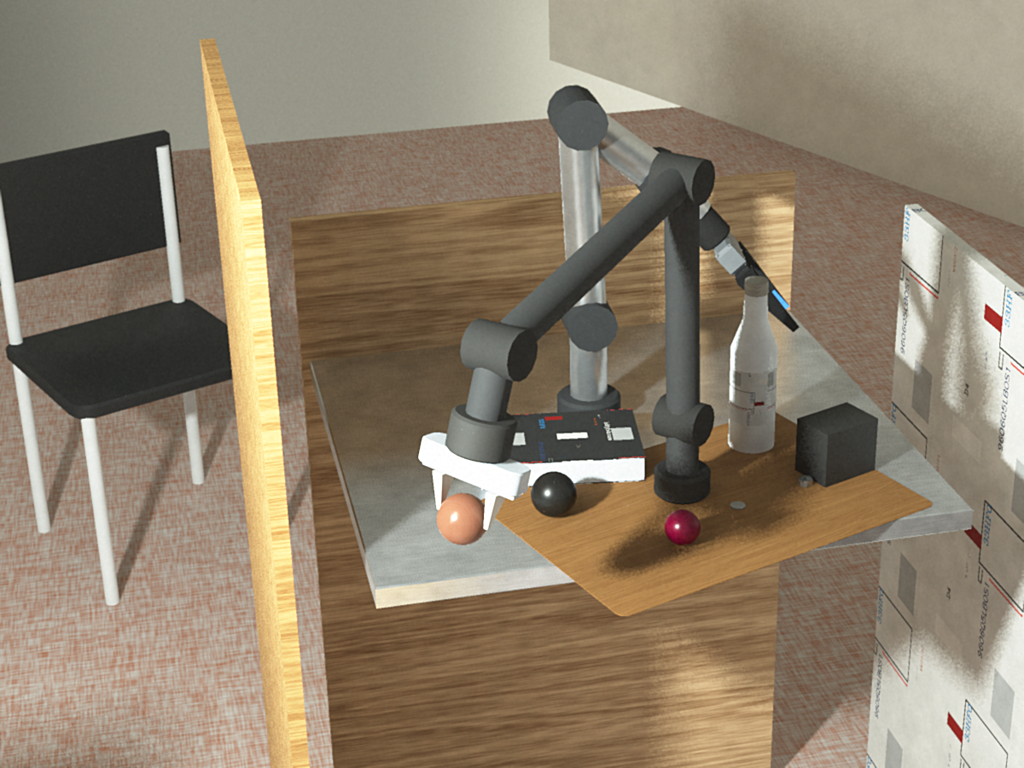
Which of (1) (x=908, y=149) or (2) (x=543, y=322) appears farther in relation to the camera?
(1) (x=908, y=149)

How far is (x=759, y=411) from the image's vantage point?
2.389 metres

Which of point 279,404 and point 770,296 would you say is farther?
point 279,404

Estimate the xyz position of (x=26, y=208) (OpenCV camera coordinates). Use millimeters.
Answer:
(-1013, -366, 3865)

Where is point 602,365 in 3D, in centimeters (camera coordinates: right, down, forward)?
(12.0, -2.5, 247.5)

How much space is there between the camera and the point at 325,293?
2699 millimetres

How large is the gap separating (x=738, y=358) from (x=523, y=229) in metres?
0.489

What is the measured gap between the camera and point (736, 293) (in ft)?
9.330

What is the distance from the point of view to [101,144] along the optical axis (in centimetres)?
391.8

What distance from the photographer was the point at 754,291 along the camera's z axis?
2335 millimetres

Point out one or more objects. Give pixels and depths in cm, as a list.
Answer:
- ball (553, 494): 223.9 cm

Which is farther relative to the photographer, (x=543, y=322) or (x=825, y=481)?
(x=825, y=481)

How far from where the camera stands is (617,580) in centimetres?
213.4

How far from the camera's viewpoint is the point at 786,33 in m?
6.405

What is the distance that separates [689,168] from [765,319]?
321mm

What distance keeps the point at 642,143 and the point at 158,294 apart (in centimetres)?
324.6

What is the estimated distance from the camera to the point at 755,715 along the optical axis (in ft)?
10.464

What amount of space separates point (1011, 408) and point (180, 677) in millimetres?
1783
